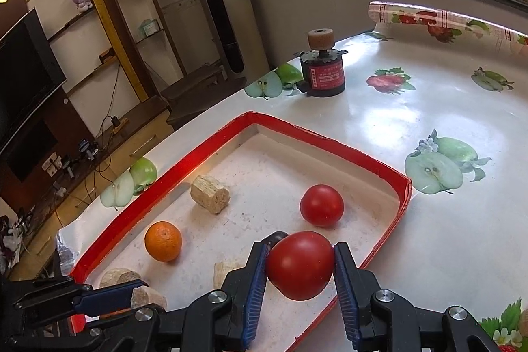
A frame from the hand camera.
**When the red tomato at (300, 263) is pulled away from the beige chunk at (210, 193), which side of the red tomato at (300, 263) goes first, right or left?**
right

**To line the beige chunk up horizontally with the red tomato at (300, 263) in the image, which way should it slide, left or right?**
right

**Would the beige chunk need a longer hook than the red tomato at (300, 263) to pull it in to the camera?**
yes

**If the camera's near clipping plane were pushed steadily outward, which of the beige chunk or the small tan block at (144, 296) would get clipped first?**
the small tan block

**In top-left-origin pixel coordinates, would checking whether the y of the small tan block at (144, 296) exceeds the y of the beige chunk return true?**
yes

